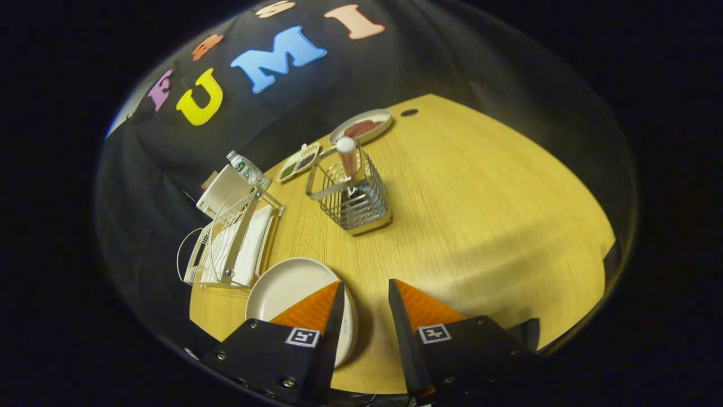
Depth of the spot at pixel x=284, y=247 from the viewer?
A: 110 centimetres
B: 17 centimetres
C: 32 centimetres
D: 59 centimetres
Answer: C: 32 centimetres
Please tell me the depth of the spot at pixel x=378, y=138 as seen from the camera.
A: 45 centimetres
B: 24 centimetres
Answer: A: 45 centimetres
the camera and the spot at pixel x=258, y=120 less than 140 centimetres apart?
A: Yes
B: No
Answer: A: Yes
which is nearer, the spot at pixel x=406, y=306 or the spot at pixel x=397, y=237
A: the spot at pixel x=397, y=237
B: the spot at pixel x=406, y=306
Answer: B: the spot at pixel x=406, y=306
